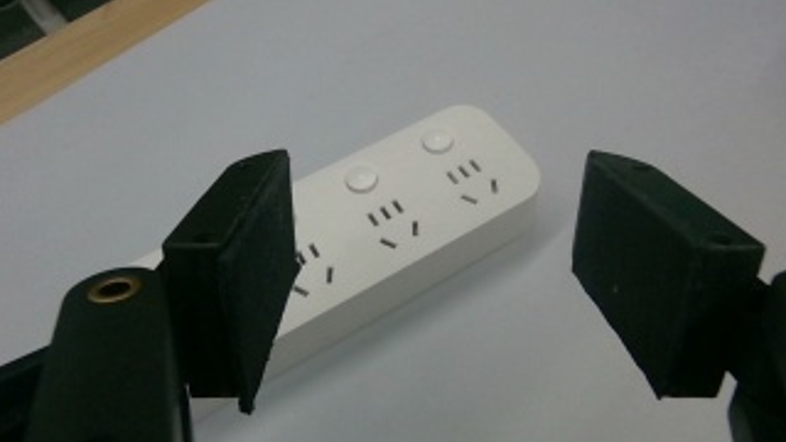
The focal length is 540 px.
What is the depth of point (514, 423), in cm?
21.6
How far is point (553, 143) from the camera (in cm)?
29.6
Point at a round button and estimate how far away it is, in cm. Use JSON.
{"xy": [438, 141], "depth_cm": 25.7}
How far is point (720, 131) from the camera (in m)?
0.291
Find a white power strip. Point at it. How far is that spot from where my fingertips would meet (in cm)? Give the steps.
Where the fingertips would meet: pixel (421, 190), depth ≈ 10.8 cm
White power strip: pixel (421, 202), depth ≈ 24.1 cm
Forward = object depth − fingertip depth = 24.1 − 10.8 = 13.3 cm
Right of the fingertips ≈ 0.6 cm
Down from the fingertips ≈ -0.1 cm
Distance = √(forward² + right² + down²) = √(13.3² + 0.6² + (-0.1)²) = 13.3 cm
